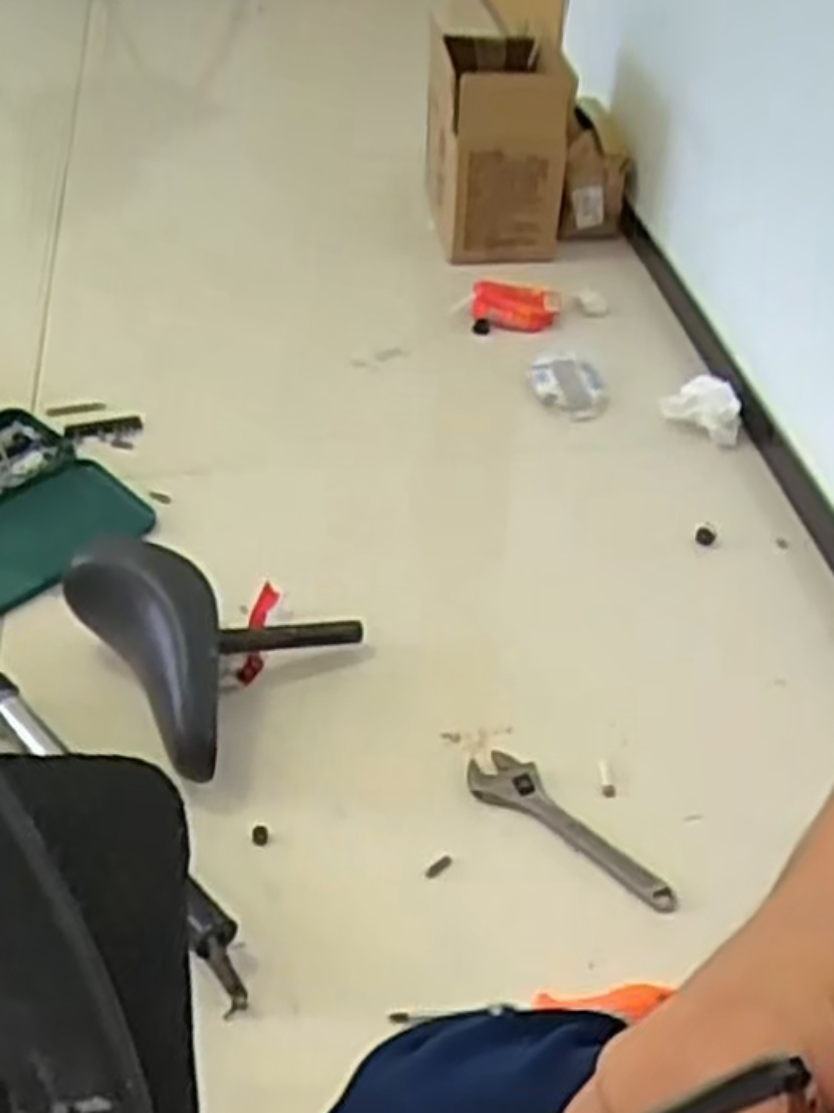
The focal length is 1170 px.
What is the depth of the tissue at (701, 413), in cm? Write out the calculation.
Opposite edges: (660, 401), (738, 441)
Real size across the view ≈ 10.3 cm
Size in pixels = √((738 − 660)² + (441 − 401)²) = 88 px
Depth = focal length × real size ÷ size in pixels = 1170 × 10.3 ÷ 88 = 136.9 cm
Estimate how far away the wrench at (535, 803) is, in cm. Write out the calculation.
Opposite edges: (466, 767), (678, 900)
Real size across the view ≈ 19.8 cm
Size in pixels = √((678 − 466)² + (900 − 767)²) = 250 px
Depth = focal length × real size ÷ size in pixels = 1170 × 19.8 ÷ 250 = 92.7 cm
